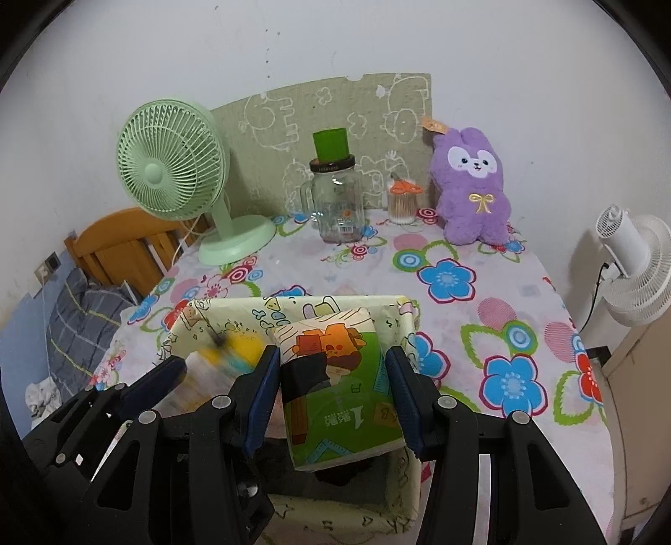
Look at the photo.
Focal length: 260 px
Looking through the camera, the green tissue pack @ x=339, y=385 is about 4 inches away.
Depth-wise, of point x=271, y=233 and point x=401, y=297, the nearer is point x=401, y=297.
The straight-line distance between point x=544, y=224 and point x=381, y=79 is 19 inches.
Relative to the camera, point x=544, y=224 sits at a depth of 18 inches.
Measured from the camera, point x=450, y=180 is 14 inches away.
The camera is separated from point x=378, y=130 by 17 inches.
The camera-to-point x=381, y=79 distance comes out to 14 inches.
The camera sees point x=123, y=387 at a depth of 4 inches.
